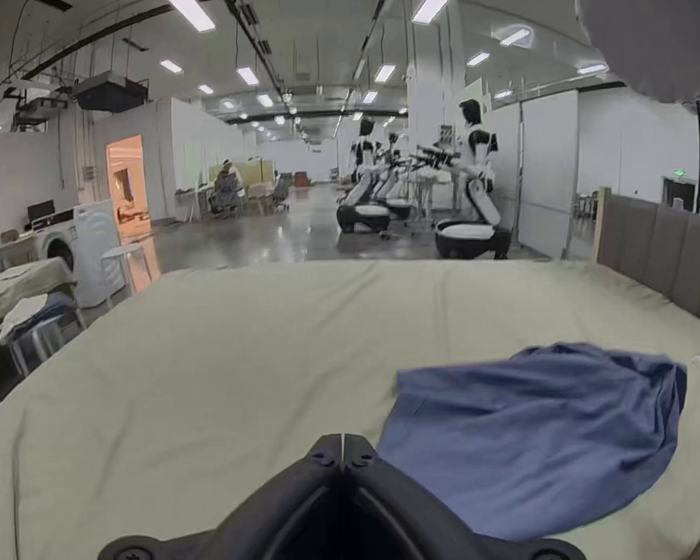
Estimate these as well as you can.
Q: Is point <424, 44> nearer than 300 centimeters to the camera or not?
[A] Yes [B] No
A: [B]
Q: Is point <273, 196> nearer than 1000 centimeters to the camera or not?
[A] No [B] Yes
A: [B]
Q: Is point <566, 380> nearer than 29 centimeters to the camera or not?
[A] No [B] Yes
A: [A]
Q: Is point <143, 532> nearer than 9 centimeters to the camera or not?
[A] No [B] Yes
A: [A]
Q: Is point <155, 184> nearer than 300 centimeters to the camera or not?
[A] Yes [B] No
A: [B]
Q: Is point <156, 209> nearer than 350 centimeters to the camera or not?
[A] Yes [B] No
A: [B]
